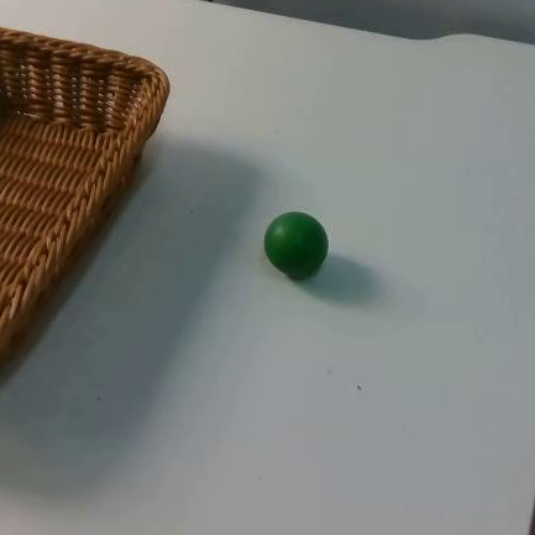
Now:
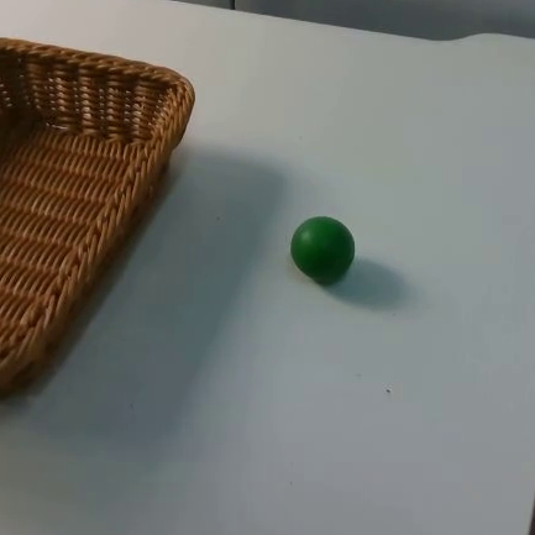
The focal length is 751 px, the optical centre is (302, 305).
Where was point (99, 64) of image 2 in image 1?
[72, 52]
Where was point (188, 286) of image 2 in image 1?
[159, 278]
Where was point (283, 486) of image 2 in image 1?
[251, 481]
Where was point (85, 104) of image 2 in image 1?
[58, 92]
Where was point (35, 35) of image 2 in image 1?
[8, 21]
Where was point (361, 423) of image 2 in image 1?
[331, 419]
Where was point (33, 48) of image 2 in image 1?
[6, 34]
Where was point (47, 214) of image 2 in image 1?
[16, 203]
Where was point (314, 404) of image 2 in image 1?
[284, 400]
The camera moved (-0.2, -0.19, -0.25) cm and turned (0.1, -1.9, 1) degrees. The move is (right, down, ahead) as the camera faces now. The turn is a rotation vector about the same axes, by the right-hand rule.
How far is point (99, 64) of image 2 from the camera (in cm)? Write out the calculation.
Same point in image 1: (72, 52)
Lens distortion: small
With the camera's turn undone = (72, 52) rotated by (-0.1, 1.9, -1) degrees = (95, 60)
Shift in x = 95 − 99 = -4 px, too small to triangulate
Depth by eye ≈ 56.8 cm
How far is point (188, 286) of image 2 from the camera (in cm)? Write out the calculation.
Same point in image 1: (159, 278)
Lens distortion: small
With the camera's turn undone = (159, 278) rotated by (-0.1, 1.9, -1) degrees = (184, 282)
Shift in x = 184 − 188 = -4 px, too small to triangulate
Depth by eye ≈ 51.2 cm
